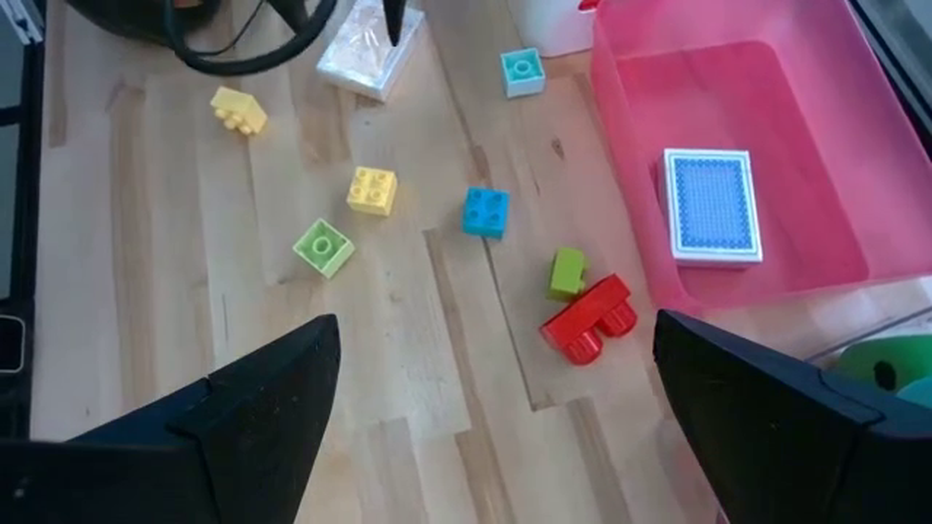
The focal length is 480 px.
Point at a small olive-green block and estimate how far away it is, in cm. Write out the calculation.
Pixel: (325, 248)
Opposite edges: (305, 232), (343, 264)
Apparent size = sqrt((343 - 305)^2 + (264 - 232)^2) = 50 px
True size ≈ 3.8 cm
Distance from the camera = focal length * true size / apparent size = 480 * 3.8 / 50 = 36.5 cm
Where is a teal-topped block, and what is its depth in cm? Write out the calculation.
Pixel: (522, 66)
Opposite edges: (520, 51), (528, 96)
Apparent size = sqrt((528 - 520)^2 + (96 - 51)^2) = 46 px
True size ≈ 3.8 cm
Distance from the camera = focal length * true size / apparent size = 480 * 3.8 / 46 = 39.7 cm
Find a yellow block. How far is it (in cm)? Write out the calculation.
Pixel: (238, 109)
Opposite edges: (233, 129), (244, 94)
Apparent size = sqrt((244 - 233)^2 + (129 - 94)^2) = 37 px
True size ≈ 3.1 cm
Distance from the camera = focal length * true size / apparent size = 480 * 3.1 / 37 = 40.2 cm
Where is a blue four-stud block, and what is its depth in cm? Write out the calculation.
Pixel: (487, 201)
Opposite edges: (482, 234), (488, 190)
Apparent size = sqrt((488 - 482)^2 + (234 - 190)^2) = 44 px
True size ≈ 3.5 cm
Distance from the camera = focal length * true size / apparent size = 480 * 3.5 / 44 = 38.2 cm
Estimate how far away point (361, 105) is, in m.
0.424
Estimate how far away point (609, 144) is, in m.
0.399
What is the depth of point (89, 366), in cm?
36.0
